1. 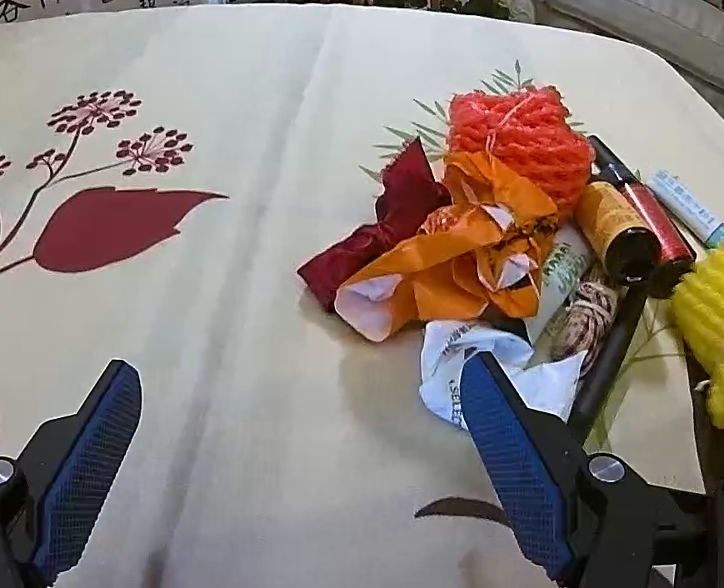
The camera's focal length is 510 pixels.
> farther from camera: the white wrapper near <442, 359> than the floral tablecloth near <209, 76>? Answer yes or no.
no
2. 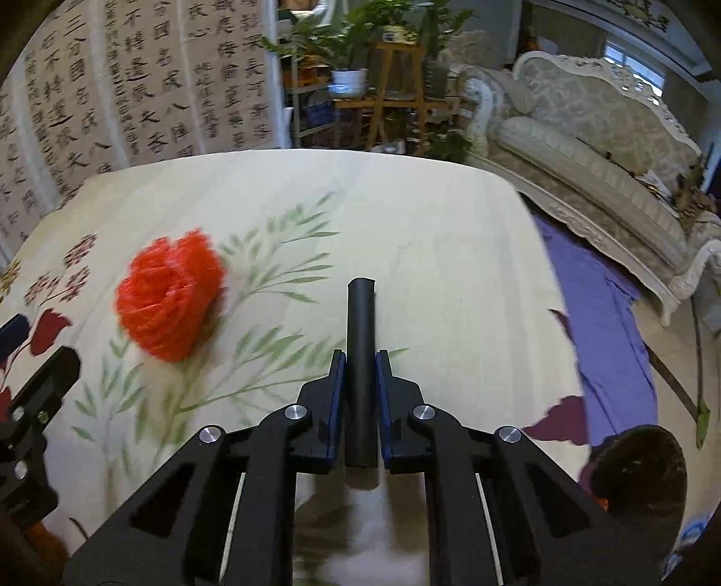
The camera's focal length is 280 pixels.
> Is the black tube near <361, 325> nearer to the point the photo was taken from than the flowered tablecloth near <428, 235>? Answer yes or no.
yes
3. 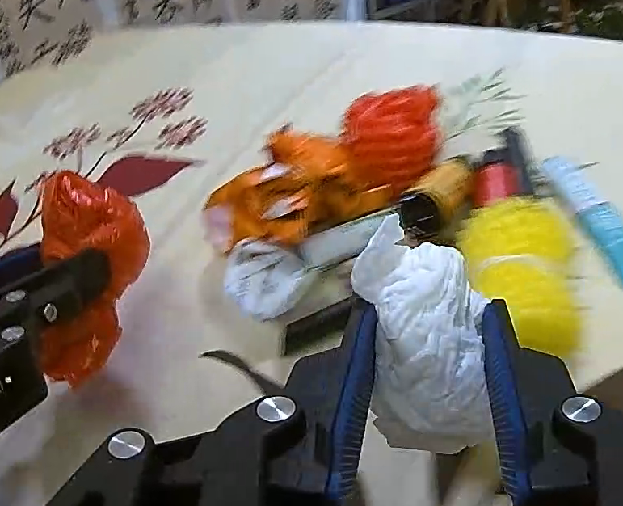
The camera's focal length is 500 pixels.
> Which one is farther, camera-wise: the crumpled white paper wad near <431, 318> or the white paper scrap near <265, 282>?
the white paper scrap
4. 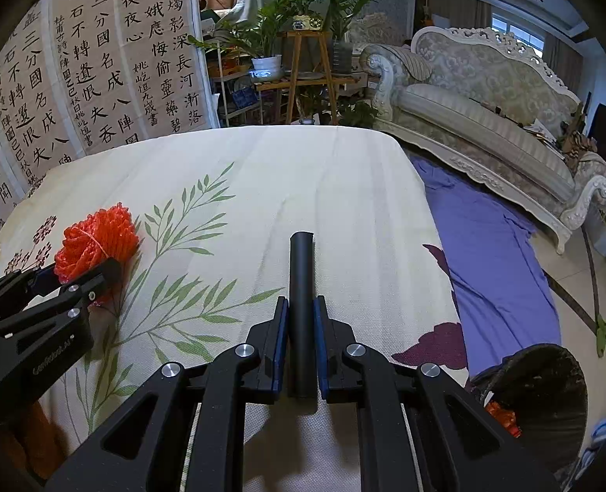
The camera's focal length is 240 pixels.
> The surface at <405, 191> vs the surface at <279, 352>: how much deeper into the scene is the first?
11 centimeters
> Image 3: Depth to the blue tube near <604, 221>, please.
22 centimeters
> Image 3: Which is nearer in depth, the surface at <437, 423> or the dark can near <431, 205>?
the surface at <437, 423>
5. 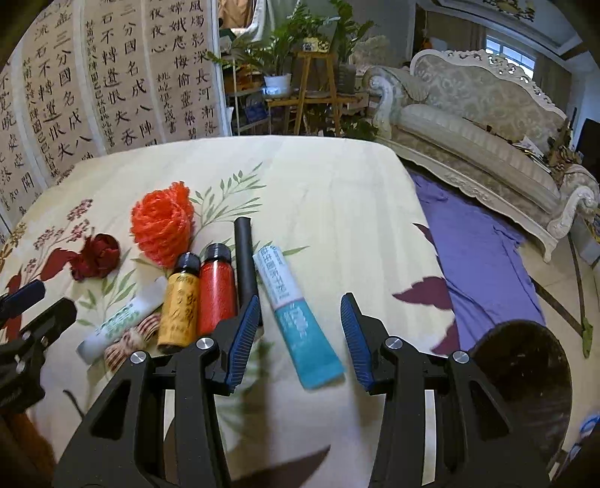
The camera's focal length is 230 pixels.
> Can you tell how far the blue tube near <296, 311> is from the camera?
13 centimeters
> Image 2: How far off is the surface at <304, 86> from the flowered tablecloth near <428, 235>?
132 centimeters
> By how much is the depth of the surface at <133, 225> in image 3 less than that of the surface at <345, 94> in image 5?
97 centimeters
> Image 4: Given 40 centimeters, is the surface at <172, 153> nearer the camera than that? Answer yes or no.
yes
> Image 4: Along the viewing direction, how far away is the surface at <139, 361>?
10 centimeters
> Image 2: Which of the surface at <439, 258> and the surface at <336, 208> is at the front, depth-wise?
the surface at <439, 258>
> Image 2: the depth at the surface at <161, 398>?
11 centimeters
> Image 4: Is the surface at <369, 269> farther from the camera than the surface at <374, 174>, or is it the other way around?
the surface at <374, 174>
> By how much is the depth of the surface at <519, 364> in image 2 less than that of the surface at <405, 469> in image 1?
2 centimeters
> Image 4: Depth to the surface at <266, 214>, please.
17 centimeters
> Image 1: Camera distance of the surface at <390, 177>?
18 centimeters
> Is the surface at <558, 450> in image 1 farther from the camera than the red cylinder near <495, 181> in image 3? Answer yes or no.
no
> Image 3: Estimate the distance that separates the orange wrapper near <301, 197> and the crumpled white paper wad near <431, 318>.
12 centimeters
